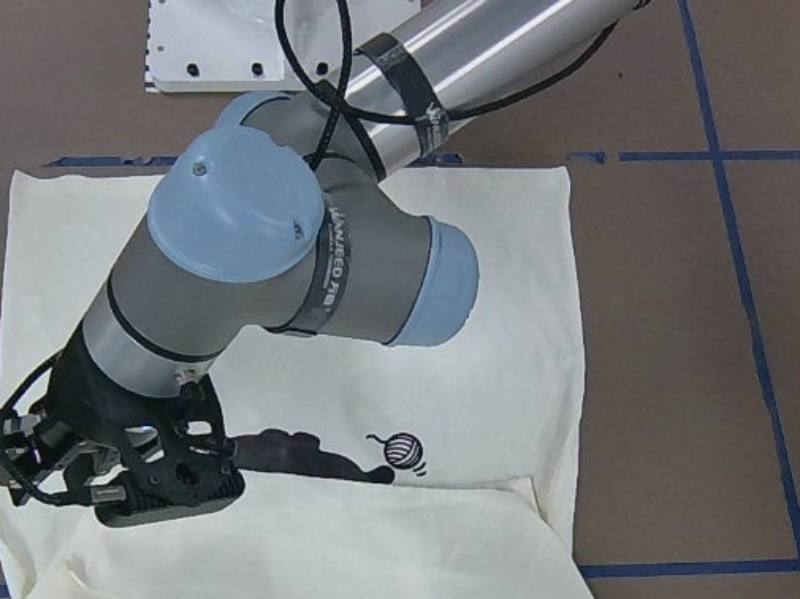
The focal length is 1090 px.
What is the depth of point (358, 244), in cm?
57.5
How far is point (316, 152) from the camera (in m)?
0.653
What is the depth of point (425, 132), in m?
0.691
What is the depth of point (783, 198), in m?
1.010
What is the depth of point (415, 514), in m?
0.849
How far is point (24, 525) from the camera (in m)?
0.839
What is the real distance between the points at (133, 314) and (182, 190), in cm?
8.1
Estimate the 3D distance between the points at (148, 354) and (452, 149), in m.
0.522
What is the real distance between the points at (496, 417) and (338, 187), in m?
0.324
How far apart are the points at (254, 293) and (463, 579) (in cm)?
35.4
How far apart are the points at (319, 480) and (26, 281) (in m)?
0.309
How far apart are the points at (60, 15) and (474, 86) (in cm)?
55.5
